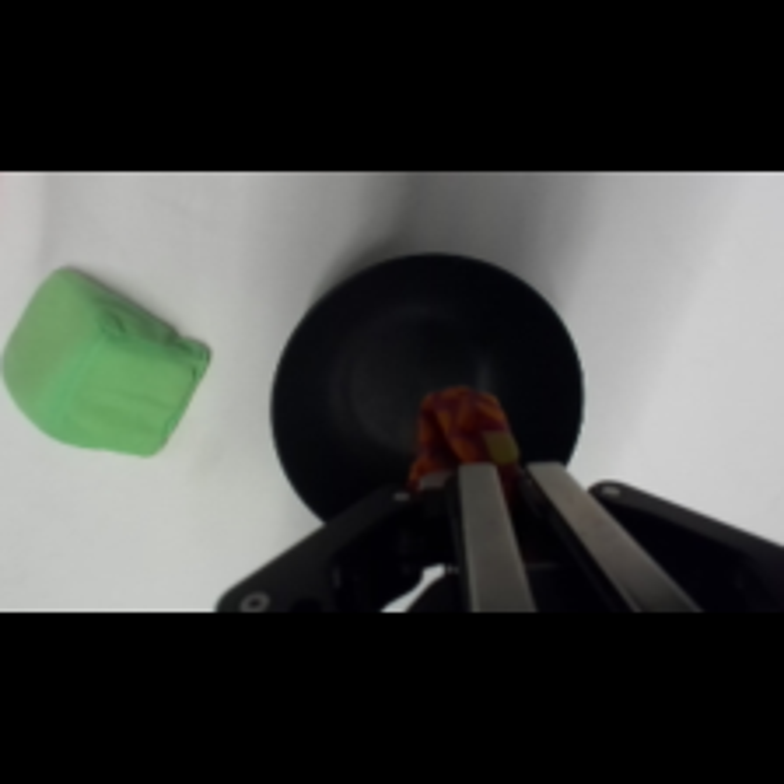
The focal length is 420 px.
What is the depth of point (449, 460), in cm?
13.7
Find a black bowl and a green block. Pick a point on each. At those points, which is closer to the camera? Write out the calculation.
Black bowl: pixel (351, 383), depth ≈ 28.1 cm
Green block: pixel (89, 365), depth ≈ 22.6 cm
Depths: 22.6 < 28.1
Closer to the camera: green block
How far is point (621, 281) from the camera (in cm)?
28.6
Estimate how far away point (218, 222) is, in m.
0.252
